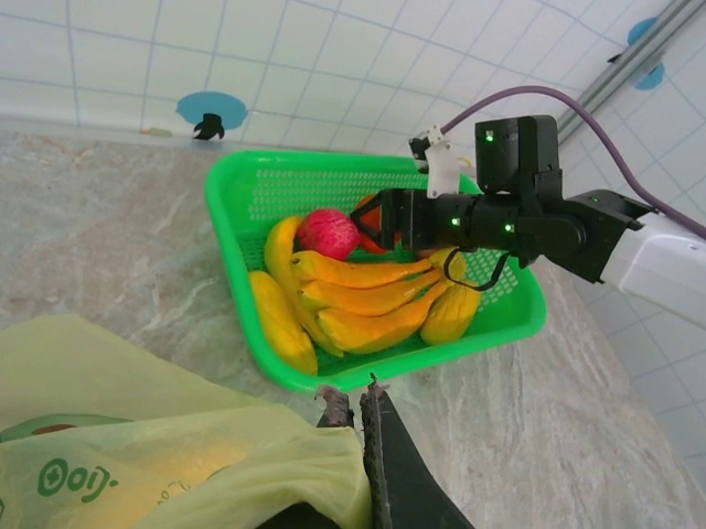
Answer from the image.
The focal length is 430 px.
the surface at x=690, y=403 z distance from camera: 673 mm
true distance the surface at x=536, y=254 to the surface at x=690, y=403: 533 mm
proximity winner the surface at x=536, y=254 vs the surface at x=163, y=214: the surface at x=536, y=254
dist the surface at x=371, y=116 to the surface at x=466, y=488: 520 mm
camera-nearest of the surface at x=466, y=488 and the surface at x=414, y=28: the surface at x=466, y=488
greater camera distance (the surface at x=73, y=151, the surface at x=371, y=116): the surface at x=371, y=116
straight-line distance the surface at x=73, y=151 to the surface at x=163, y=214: 122 mm
